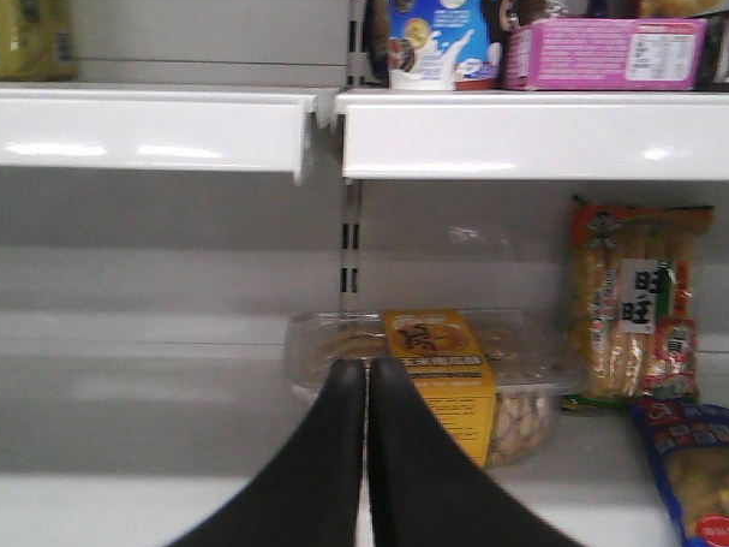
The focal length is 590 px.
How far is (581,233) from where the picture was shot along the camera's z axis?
58.6 cm

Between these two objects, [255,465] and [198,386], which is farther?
[198,386]

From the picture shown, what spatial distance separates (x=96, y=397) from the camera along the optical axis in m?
0.606

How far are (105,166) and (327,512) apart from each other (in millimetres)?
223

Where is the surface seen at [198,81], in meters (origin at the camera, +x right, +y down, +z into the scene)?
(-0.163, -0.189, 0.584)

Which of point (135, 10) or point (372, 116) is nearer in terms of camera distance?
point (372, 116)

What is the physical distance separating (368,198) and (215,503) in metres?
0.319

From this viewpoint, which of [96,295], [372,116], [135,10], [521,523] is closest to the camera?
[521,523]

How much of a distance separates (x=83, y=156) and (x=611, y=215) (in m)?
0.482

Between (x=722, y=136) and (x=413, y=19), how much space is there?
188 mm

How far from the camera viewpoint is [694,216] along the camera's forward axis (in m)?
0.580

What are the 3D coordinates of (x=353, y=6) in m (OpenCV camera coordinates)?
(-0.010, -0.257, 0.568)

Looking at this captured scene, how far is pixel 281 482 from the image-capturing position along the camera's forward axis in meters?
0.075

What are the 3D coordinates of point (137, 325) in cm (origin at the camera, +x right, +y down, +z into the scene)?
(-25.3, 5.8, 67.4)

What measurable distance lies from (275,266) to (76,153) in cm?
39.2

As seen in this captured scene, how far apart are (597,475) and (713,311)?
279 mm

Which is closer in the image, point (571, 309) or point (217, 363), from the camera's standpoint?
point (571, 309)

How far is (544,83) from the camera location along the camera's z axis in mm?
305

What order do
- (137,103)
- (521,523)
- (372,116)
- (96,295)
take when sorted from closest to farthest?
(521,523) < (372,116) < (137,103) < (96,295)

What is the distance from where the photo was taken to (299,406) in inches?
22.92

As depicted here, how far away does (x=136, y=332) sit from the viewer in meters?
0.677

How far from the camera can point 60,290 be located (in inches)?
26.15

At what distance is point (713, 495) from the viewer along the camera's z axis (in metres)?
0.416
